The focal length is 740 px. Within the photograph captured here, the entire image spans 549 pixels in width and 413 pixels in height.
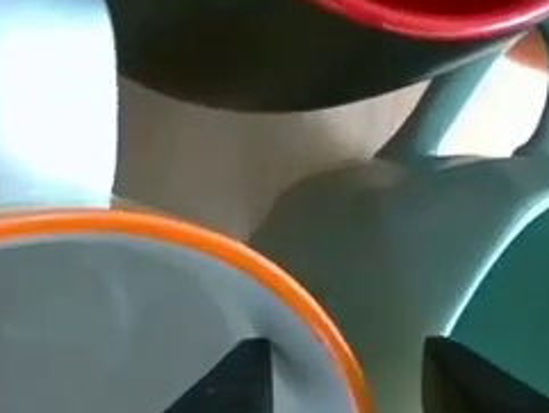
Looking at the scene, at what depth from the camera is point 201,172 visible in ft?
0.666

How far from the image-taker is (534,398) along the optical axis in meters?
0.082

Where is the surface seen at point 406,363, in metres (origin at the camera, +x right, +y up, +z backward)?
(0.023, -0.027, -0.125)

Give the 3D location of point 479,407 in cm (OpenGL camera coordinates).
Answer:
(2.3, -2.2, -8.1)

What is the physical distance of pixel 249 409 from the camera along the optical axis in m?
0.079

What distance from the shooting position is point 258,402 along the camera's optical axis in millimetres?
83

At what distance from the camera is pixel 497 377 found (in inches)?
3.50

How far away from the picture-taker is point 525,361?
19.6 centimetres

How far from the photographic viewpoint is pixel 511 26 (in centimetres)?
10.6

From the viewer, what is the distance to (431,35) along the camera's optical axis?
10.0 cm

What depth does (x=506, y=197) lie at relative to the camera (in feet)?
0.430
